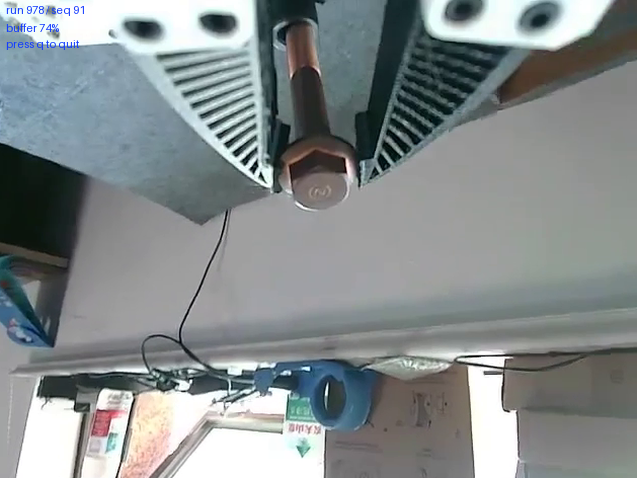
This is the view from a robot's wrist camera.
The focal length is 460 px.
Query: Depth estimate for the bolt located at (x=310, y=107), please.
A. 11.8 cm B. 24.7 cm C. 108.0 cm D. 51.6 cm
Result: A
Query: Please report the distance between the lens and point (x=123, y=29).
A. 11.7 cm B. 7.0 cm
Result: B
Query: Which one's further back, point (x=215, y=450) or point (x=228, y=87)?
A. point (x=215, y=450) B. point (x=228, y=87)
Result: A
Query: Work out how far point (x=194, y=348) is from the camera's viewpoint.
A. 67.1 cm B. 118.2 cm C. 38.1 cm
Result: A
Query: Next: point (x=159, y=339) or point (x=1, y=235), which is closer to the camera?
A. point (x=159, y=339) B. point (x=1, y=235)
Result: A
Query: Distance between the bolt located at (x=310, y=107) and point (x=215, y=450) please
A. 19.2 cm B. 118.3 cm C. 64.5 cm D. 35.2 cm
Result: B
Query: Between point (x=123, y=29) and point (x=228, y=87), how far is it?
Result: 2.0 cm
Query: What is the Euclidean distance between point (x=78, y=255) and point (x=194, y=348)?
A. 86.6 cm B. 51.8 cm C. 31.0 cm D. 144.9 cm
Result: B
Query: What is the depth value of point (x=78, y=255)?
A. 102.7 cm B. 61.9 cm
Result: A
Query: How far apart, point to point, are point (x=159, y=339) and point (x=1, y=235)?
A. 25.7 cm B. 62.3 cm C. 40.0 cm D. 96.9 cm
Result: B
